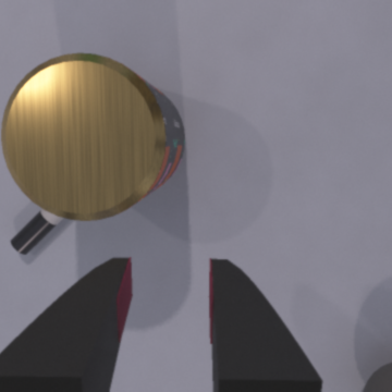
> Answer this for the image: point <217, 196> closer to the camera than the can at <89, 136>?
No
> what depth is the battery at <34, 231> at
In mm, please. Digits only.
319
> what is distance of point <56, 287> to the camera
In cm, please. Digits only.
33.7
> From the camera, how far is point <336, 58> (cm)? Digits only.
30.9
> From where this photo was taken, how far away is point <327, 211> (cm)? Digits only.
32.0
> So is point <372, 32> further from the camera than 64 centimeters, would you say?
No
